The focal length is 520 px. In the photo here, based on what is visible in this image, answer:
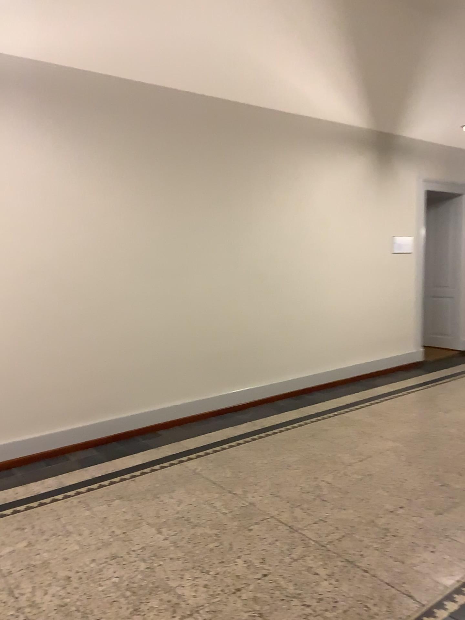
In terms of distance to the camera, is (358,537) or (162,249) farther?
(162,249)

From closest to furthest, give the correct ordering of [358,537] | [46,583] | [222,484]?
[46,583], [358,537], [222,484]

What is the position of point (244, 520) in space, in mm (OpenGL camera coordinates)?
(76, -1260, -2990)

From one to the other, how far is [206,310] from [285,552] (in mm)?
2611

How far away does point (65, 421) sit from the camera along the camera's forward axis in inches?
163

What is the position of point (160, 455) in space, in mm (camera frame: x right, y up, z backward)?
(-553, -1175, -3986)

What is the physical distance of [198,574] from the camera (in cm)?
251

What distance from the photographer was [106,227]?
428 cm

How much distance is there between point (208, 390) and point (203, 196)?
1.85 m

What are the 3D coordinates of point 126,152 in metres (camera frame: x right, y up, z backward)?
(-0.89, 1.27, -4.34)

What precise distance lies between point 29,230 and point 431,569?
340 cm

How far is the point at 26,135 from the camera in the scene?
383 centimetres

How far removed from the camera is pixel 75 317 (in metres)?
4.16

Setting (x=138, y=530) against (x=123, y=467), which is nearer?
(x=138, y=530)

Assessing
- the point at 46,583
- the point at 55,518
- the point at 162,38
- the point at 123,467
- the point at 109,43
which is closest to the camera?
the point at 46,583

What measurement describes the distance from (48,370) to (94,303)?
65 centimetres

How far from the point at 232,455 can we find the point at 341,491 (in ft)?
3.13

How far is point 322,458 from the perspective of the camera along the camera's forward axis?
3914 millimetres

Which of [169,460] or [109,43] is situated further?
[109,43]

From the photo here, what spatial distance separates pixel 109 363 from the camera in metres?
4.37

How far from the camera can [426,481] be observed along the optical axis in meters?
3.47

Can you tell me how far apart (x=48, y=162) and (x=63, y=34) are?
988mm

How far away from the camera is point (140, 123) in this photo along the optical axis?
4402 millimetres
